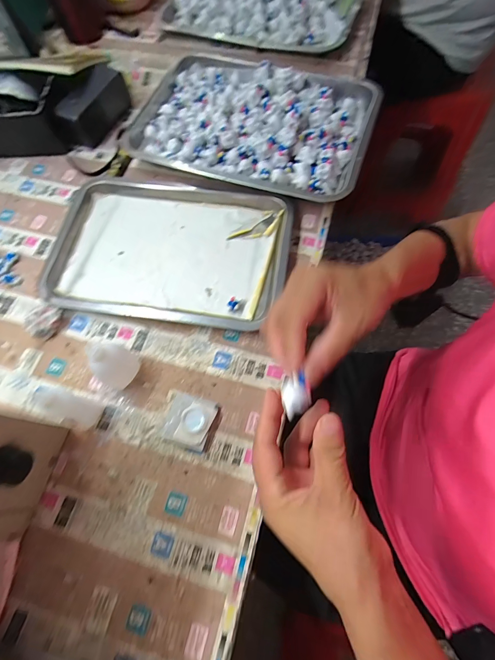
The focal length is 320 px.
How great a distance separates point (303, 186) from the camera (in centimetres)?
42.5

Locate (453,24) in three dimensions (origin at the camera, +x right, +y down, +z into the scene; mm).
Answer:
(466, -691, 735)

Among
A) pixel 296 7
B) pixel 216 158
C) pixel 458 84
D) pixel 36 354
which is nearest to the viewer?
pixel 36 354

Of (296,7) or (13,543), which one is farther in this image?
(296,7)

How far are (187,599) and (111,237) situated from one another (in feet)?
1.407

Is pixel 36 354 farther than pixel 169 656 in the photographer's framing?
Yes

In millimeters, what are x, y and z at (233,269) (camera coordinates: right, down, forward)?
(-19, -79, 423)

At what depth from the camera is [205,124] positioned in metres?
0.465

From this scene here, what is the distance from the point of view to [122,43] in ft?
1.970

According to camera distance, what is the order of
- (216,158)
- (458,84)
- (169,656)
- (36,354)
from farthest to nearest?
(458,84), (216,158), (36,354), (169,656)

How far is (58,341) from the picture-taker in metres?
0.399

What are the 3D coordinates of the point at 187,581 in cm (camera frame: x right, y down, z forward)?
(-5.5, 23.2, 29.9)

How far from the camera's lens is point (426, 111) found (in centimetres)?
94.8

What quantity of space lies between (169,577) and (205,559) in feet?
0.117

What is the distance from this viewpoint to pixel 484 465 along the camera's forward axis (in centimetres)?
23.5

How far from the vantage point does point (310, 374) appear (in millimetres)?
245

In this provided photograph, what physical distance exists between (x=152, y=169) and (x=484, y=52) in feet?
3.266

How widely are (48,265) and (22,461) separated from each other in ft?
0.866

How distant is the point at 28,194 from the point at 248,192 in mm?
348

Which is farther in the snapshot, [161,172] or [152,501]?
[161,172]

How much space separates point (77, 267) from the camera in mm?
440

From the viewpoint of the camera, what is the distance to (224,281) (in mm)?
415

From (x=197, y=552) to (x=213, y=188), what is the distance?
435 mm
